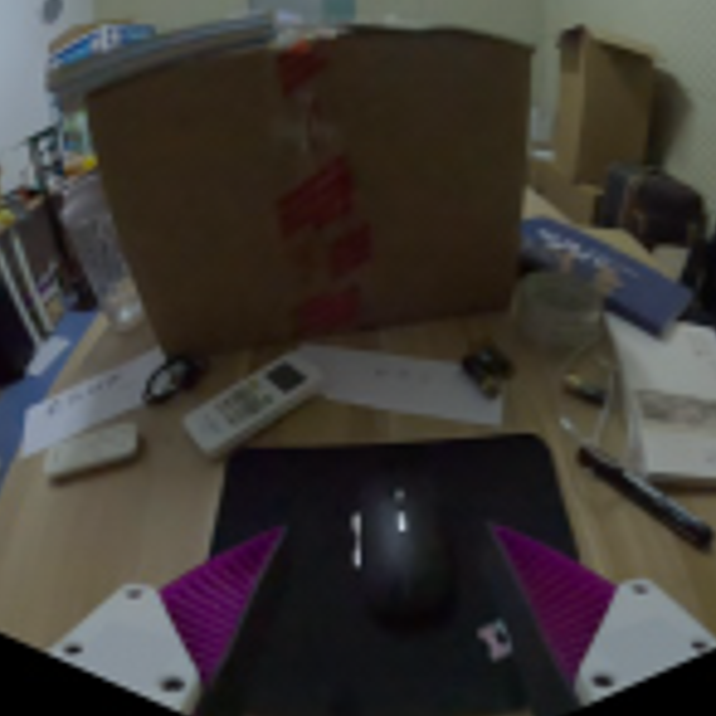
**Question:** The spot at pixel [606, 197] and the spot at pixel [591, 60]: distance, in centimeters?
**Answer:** 67.7 centimeters

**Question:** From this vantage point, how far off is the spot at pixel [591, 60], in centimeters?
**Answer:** 133.2 centimeters

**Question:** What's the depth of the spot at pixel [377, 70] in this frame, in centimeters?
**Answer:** 30.0 centimeters

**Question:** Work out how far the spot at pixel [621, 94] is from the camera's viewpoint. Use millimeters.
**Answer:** 1412 millimeters

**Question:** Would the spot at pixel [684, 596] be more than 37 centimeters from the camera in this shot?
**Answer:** nope

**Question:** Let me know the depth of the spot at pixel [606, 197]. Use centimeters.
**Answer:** 154.5 centimeters

